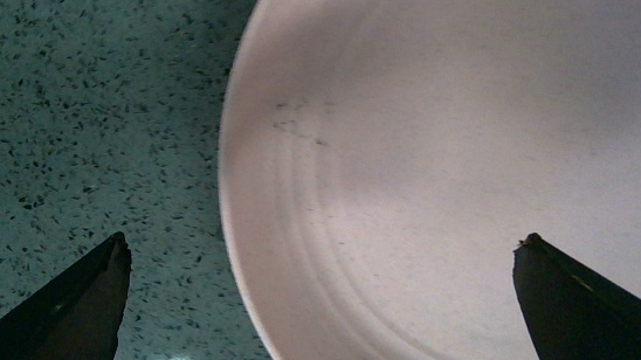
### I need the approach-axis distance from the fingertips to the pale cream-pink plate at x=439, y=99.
Approx. 2.9 in.

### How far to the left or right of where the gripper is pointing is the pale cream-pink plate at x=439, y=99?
1.9 in right.

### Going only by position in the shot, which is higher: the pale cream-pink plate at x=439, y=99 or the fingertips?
The pale cream-pink plate at x=439, y=99.

